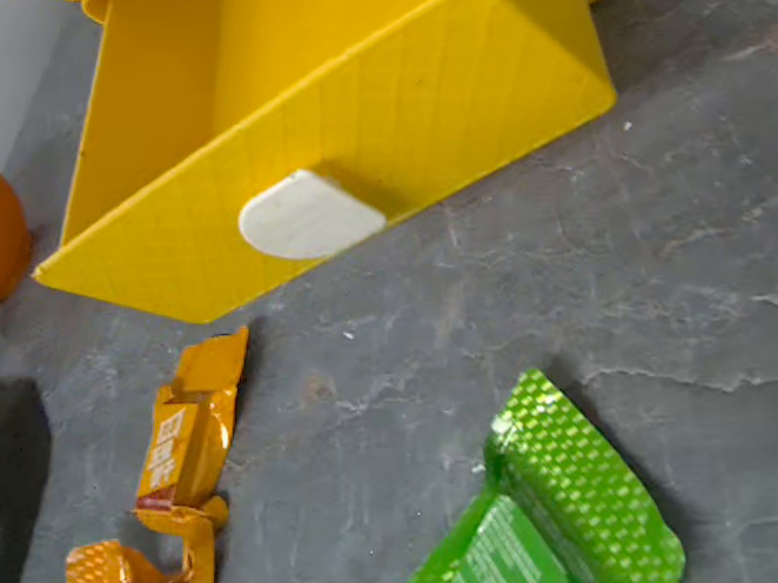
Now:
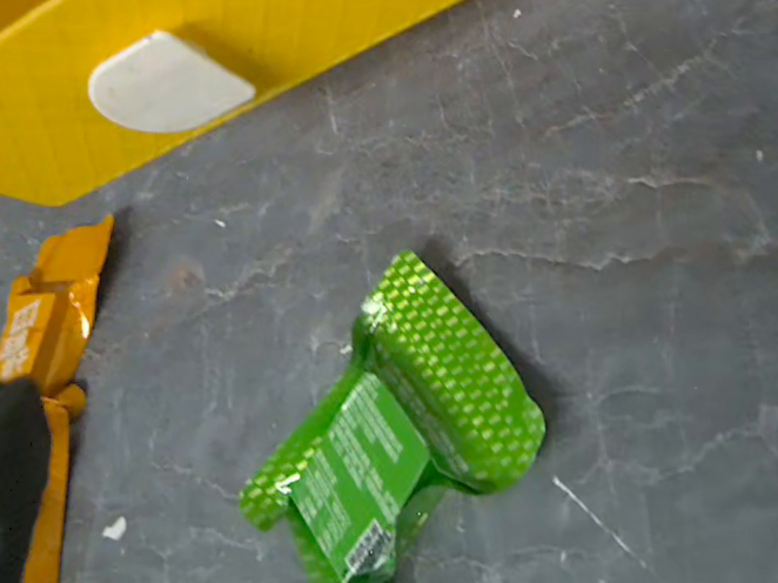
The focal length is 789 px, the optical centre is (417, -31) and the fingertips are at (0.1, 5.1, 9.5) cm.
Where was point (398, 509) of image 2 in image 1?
out of view
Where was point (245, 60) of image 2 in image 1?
[375, 191]
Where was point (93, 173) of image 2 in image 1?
[237, 294]
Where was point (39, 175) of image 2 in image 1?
[190, 297]
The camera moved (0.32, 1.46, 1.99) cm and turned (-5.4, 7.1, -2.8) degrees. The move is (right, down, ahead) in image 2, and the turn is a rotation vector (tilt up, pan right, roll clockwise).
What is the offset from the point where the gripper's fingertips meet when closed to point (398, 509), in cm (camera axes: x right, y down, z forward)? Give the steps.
Same point in image 1: out of view, so can't triangulate
Depth: about 21.8 cm
Right of the camera: about -0.5 cm
Down from the camera: about 13.9 cm
Offset = (right, down, depth) - fingertips = (-0.5, 13.9, 21.8) - (0.1, 5.1, 9.5) = (-0.6, 8.8, 12.3) cm
Between the fingers? no
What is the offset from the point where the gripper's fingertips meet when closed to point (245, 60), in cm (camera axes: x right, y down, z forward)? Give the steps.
Same point in image 1: (375, 191)
Lens distortion: small, but non-square pixels can throw off triangulation
Depth: about 21.6 cm
Right of the camera: about -4.7 cm
Down from the camera: about 2.3 cm
Offset = (right, down, depth) - fingertips = (-4.7, 2.3, 21.6) - (0.1, 5.1, 9.5) = (-4.8, -2.8, 12.1) cm
Between the fingers? no
